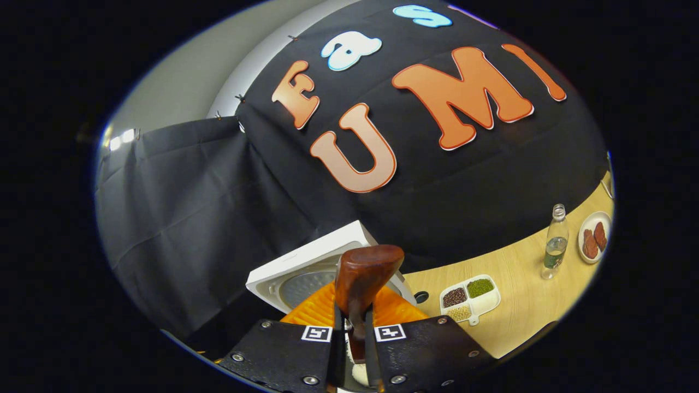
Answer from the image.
<question>Depth-wise, which is further back, the surface at column 385, row 330 or the surface at column 426, row 239? Tell me briefly.</question>
<answer>I'd go with the surface at column 426, row 239.</answer>
<question>Which has the lower depth value, the surface at column 217, row 215 or the surface at column 236, row 118? Tell me briefly.</question>
<answer>The surface at column 217, row 215 is nearer the lens.</answer>
<question>is the surface at column 269, row 143 closer than 41 centimetres to the camera</question>
<answer>No.</answer>
